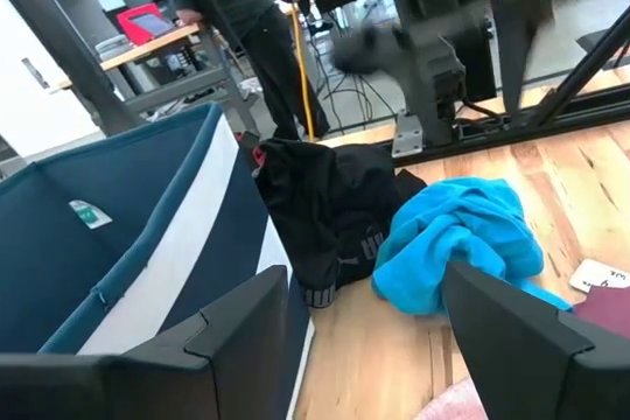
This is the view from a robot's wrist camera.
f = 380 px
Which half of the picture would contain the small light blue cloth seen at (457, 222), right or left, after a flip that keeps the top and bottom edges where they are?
left
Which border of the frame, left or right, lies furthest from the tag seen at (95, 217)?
right
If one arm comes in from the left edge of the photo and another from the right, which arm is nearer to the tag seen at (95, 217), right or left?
left
